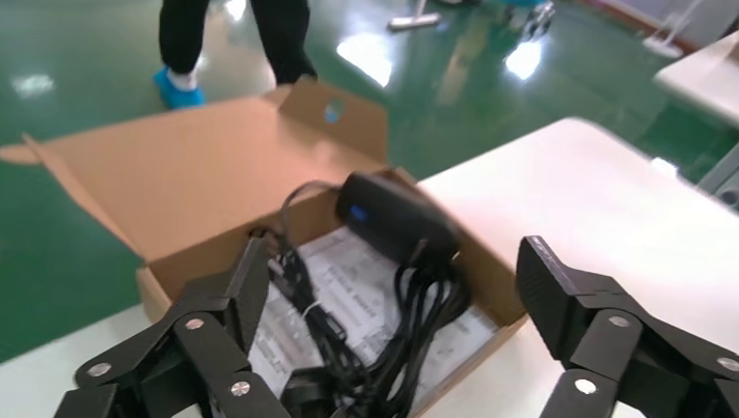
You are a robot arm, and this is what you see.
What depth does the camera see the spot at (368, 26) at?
9.8 feet
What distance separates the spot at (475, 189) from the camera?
1.8 feet
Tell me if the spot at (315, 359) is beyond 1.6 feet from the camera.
No
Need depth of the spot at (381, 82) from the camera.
8.0 feet
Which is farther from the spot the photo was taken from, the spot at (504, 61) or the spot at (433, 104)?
The spot at (504, 61)
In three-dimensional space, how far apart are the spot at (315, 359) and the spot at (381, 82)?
7.4 feet
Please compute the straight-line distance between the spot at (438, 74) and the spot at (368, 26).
2.2 feet
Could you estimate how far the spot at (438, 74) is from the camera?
8.8 feet
